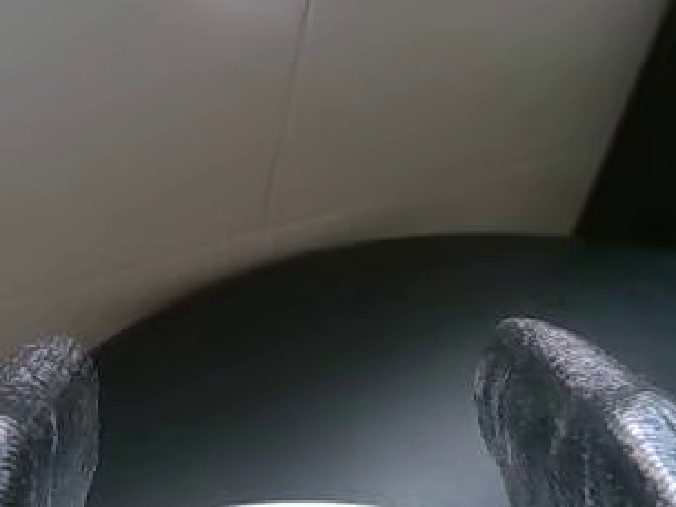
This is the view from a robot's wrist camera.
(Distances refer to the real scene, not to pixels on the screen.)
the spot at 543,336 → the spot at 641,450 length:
1.0 in
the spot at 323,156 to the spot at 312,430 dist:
6.1 in
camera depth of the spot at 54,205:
12.6 in
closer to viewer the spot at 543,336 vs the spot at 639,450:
The spot at 639,450
